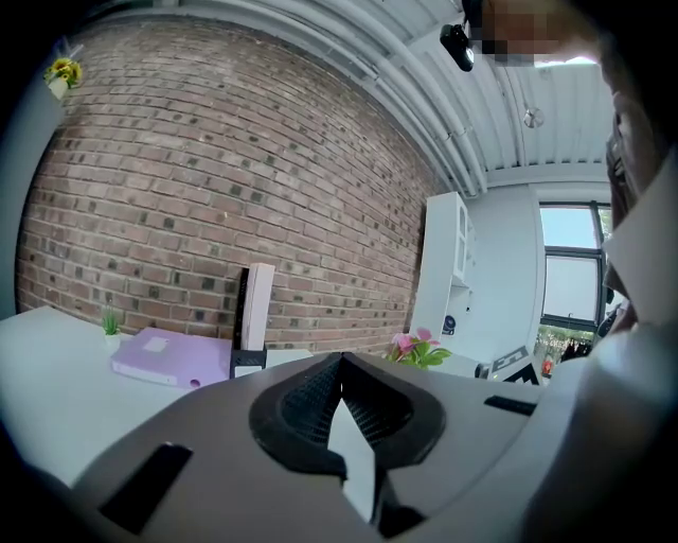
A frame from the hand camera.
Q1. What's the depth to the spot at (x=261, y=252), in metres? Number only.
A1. 0.572

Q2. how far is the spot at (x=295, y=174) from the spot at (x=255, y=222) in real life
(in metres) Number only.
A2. 0.277

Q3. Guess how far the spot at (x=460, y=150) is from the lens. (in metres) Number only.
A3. 1.239

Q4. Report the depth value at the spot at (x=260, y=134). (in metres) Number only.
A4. 0.510

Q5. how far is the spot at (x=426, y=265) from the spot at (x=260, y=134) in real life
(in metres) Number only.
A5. 1.299

